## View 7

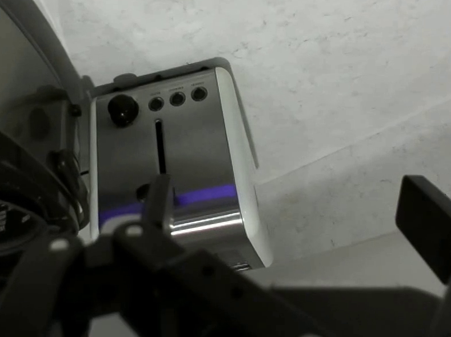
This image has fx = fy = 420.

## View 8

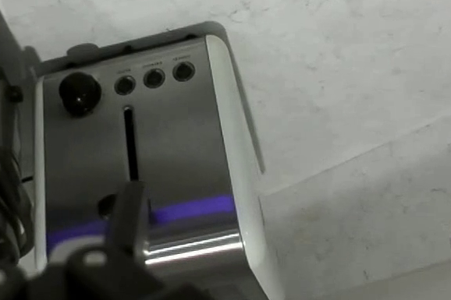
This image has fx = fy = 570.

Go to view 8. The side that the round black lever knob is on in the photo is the left.
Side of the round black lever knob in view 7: left.
